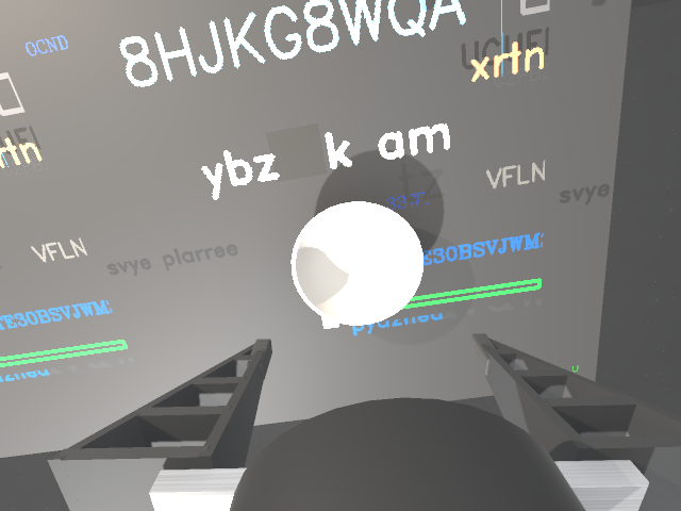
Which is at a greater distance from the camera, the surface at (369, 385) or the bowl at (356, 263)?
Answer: the surface at (369, 385)
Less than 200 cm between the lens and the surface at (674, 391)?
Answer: yes
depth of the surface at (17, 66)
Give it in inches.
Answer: around 8.6 in
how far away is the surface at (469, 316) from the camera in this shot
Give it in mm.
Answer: around 277 mm
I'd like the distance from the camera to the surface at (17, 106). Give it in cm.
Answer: around 22.7 cm
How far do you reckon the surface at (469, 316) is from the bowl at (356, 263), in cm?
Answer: around 10.4 cm
